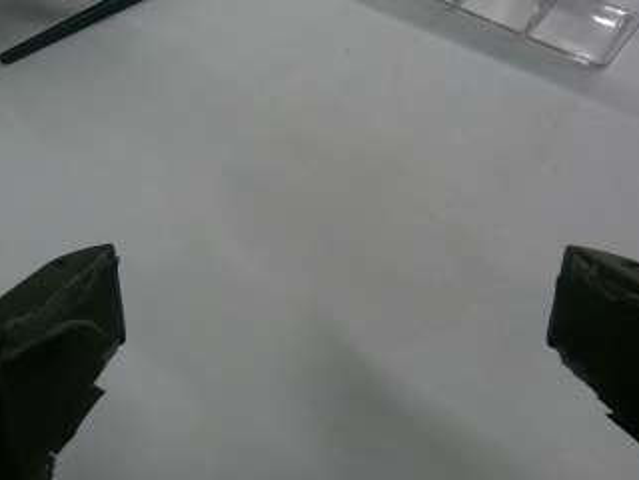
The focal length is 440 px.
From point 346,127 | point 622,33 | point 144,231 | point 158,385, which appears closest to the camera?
point 158,385

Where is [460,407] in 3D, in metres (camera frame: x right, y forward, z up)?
(0.046, 0.145, -0.055)

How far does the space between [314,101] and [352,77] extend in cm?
2.5

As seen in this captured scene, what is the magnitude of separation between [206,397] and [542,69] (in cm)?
22.3

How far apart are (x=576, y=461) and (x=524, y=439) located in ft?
0.052

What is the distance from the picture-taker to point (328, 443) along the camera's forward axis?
0.137 meters

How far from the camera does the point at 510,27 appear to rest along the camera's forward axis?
0.784 feet

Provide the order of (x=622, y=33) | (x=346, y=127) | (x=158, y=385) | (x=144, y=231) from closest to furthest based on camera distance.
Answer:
(x=158, y=385) < (x=144, y=231) < (x=346, y=127) < (x=622, y=33)

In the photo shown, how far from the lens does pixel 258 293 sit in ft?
0.527

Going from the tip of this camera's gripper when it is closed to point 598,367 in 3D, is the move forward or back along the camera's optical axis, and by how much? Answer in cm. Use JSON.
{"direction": "back", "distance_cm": 3.3}

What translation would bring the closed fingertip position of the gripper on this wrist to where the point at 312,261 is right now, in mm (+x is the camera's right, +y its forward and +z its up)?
(-5, 55, -2)

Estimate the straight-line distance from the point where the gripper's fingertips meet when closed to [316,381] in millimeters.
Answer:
53

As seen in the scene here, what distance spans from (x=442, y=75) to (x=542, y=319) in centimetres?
12.8

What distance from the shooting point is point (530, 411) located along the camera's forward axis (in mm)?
146

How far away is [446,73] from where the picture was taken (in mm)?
223

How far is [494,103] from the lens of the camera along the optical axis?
21.5 centimetres

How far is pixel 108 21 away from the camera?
233 millimetres

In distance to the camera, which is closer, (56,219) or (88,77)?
(56,219)

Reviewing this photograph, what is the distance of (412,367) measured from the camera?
0.495 ft

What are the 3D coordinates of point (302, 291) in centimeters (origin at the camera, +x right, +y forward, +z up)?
(-0.7, 16.2, -1.9)

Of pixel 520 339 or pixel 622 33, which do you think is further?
pixel 622 33

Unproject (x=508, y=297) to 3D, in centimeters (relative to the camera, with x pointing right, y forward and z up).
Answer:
(7.0, 16.6, -2.1)

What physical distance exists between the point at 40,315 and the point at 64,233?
12.6 centimetres

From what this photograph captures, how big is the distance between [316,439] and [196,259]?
7.8 centimetres

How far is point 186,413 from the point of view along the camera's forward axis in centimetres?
13.9

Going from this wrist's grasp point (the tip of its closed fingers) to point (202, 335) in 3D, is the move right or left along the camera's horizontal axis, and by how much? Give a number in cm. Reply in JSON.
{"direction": "left", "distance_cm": 4.3}

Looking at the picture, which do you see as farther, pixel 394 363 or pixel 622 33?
pixel 622 33
